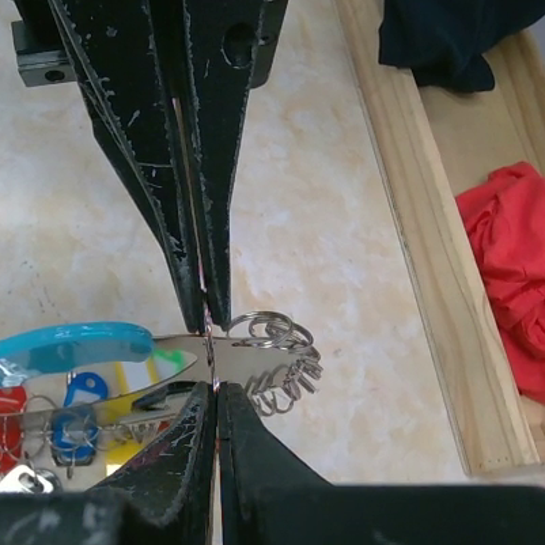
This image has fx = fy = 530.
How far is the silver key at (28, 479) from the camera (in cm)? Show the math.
Physical size ≈ 2.1 cm
Endpoints: (2, 479), (46, 479)
Size in pixels = 46 − 2 = 44 px
Depth = focal length × physical size ÷ size in pixels = 530 × 2.1 ÷ 44 = 25.3 cm
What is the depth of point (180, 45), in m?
0.117
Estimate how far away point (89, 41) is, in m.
0.110
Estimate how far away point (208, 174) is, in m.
0.133
